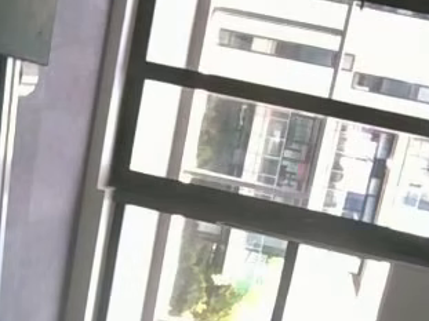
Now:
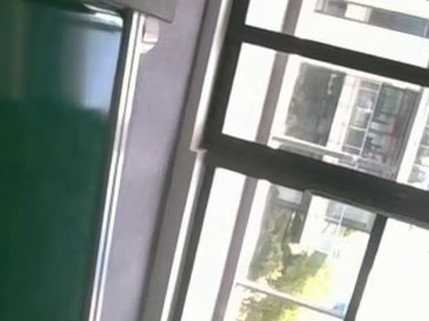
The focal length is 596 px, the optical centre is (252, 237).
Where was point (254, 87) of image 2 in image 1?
[162, 122]
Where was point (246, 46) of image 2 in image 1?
[149, 82]
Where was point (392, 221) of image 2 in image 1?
[304, 246]
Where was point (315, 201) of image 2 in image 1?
[233, 231]
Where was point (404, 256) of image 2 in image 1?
[325, 279]
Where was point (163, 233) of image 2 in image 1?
[75, 274]
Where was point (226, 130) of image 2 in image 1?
[134, 166]
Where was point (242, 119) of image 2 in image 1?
[151, 154]
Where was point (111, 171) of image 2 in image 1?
out of view
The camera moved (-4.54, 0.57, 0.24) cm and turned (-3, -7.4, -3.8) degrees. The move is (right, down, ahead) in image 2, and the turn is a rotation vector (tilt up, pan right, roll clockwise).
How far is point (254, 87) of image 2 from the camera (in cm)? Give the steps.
Same point in image 1: (162, 122)
Lens distortion: small
Corrected for the turn = (162, 122) rotated by (3, 7.4, 3.8) degrees = (248, 87)
Shift in x = 248 - 254 = -6 px, too small to triangulate
Depth by eye ≈ 318.7 cm
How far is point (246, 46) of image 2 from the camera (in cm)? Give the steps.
Same point in image 1: (149, 82)
Lens distortion: small
Corrected for the turn = (149, 82) rotated by (3, 7.4, 3.8) degrees = (237, 46)
Shift in x = 237 - 246 = -9 px, too small to triangulate
Depth by eye ≈ 316.9 cm
